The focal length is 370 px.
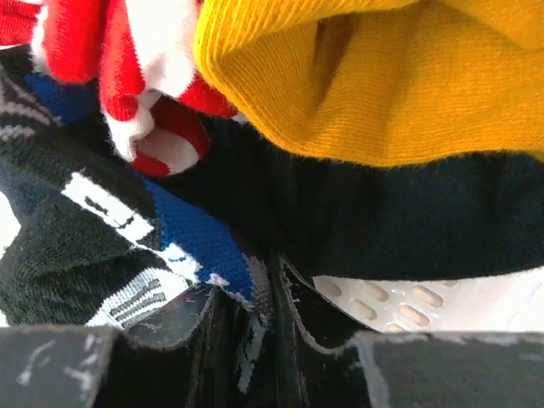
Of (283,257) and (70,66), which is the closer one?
(70,66)

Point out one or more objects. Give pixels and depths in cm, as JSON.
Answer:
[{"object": "black sock", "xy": [47, 255], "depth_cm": 11.6}, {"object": "mustard-yellow sock", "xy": [429, 76], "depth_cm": 8.2}]

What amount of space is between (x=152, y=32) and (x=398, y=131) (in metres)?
0.06

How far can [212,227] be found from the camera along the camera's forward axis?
0.363 ft

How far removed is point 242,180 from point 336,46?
6.6 cm

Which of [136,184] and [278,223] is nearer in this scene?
[136,184]

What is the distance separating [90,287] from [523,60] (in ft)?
0.45

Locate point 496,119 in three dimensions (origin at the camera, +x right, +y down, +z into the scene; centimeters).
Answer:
(4.6, -1.7, 7.6)

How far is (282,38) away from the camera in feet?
0.23

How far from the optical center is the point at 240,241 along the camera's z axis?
12.1cm

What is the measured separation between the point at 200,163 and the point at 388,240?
70 mm

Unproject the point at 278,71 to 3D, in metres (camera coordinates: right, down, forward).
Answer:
(0.001, -0.026, 0.073)

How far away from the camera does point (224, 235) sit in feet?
0.36

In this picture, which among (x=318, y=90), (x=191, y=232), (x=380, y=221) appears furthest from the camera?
(x=380, y=221)

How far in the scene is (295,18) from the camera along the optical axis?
6.4 centimetres

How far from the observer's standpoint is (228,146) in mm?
136

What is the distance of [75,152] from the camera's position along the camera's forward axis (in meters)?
0.09

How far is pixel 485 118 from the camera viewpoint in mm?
78
